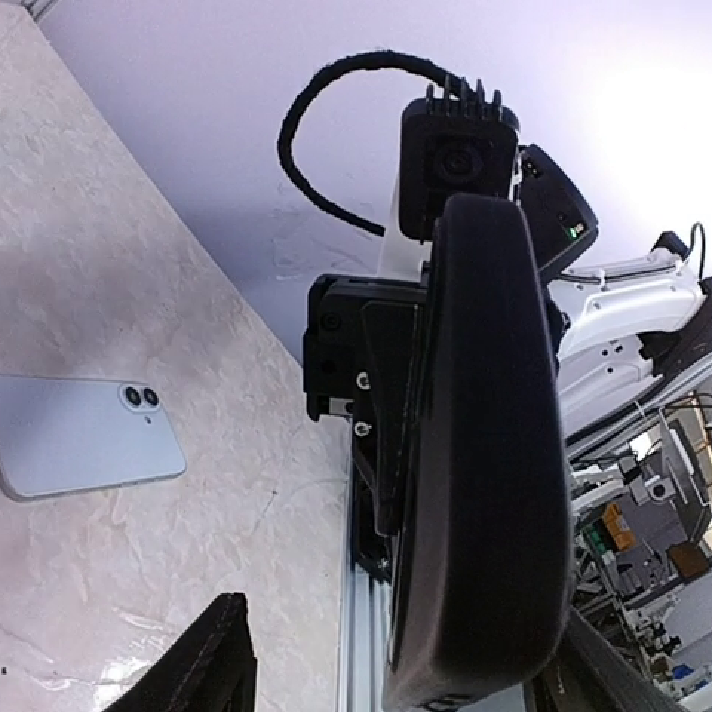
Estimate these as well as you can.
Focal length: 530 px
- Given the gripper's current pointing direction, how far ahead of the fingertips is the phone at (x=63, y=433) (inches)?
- 5.9 inches.
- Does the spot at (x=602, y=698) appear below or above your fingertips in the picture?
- Below.
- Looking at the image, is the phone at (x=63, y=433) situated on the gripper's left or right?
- Left.
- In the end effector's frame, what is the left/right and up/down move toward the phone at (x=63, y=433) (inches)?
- 7.0 inches to the left; 2.5 inches down.
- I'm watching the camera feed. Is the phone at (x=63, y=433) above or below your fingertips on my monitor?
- Above.
